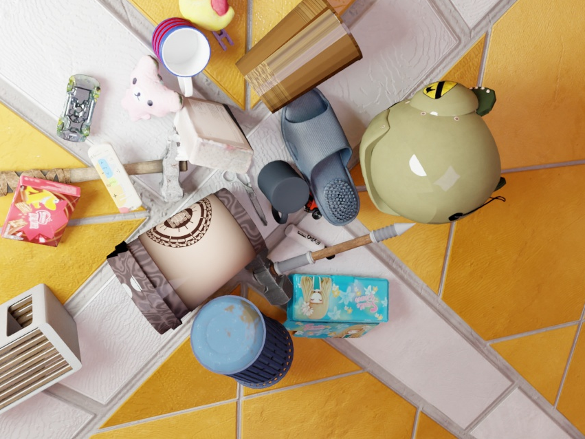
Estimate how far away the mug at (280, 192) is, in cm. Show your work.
Edges: (264, 165), (300, 209)
Real span across the view ≈ 10.2 cm
Apparent span = √((300 − 264)² + (209 − 165)²) = 57 px
Focal length ≈ 630 px
Depth = focal length × real span ÷ apparent span = 630 × 10.2 ÷ 57 = 112.7 cm
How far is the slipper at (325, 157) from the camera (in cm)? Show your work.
Edges: (295, 100), (354, 219)
Real span across the view ≈ 23.2 cm
Apparent span = √((354 − 295)² + (219 − 100)²) = 133 px
Depth = focal length × real span ÷ apparent span = 630 × 23.2 ÷ 133 = 109.9 cm
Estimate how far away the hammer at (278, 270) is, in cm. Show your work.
Edges: (272, 305), (407, 223)
Real span across the view ≈ 28.5 cm
Apparent span = √((407 − 272)² + (305 − 223)²) = 158 px
Depth = focal length × real span ÷ apparent span = 630 × 28.5 ÷ 158 = 113.6 cm
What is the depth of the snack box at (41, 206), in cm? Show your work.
Edges: (52, 181), (31, 243)
Real span across the view ≈ 10.2 cm
Apparent span = √((52 − 31)² + (243 − 181)²) = 65 px
Depth = focal length × real span ÷ apparent span = 630 × 10.2 ÷ 65 = 98.9 cm
